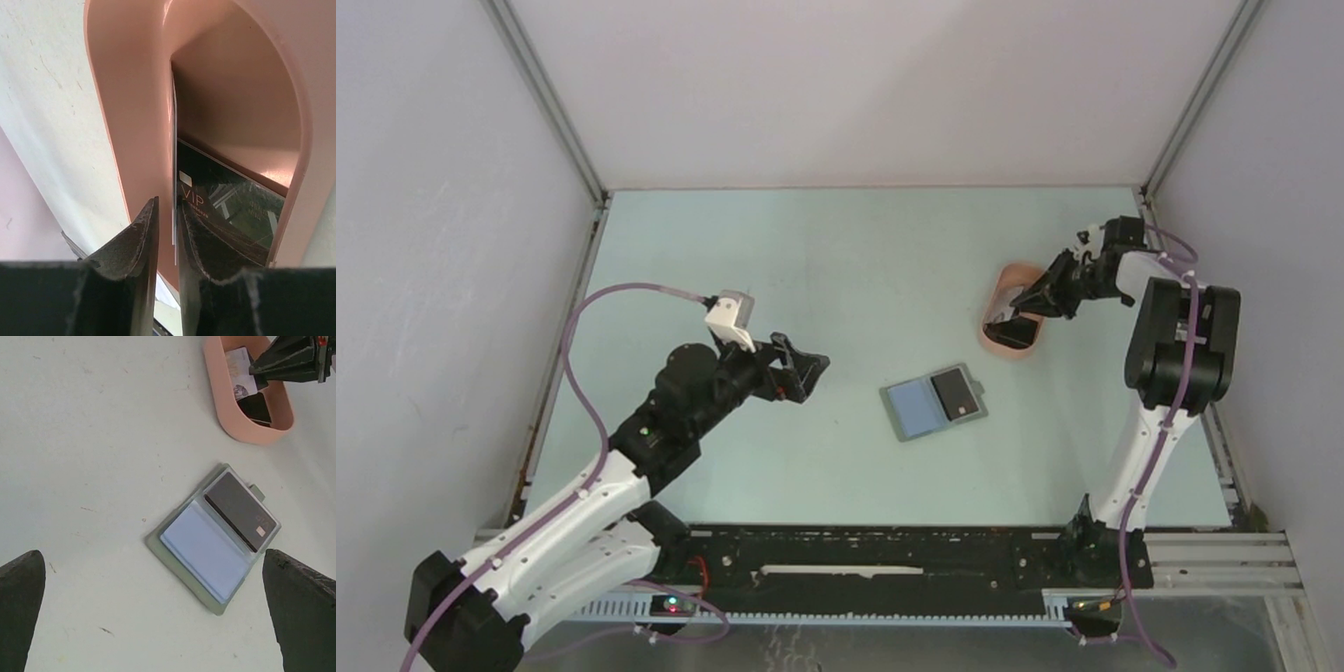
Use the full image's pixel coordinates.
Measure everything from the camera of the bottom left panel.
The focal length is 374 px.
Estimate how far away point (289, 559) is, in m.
0.13
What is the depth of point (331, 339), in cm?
44.4
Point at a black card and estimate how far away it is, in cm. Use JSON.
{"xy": [240, 510], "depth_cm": 42.7}
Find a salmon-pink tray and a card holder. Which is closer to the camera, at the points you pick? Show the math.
Salmon-pink tray: at (221, 391), depth ~ 48.2 cm
Card holder: at (162, 542), depth ~ 37.3 cm
Compare the depths: 37.3 < 48.2
Closer to the camera: card holder
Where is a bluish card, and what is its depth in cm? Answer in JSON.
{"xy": [208, 548], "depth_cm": 39.2}
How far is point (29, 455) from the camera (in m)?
0.35
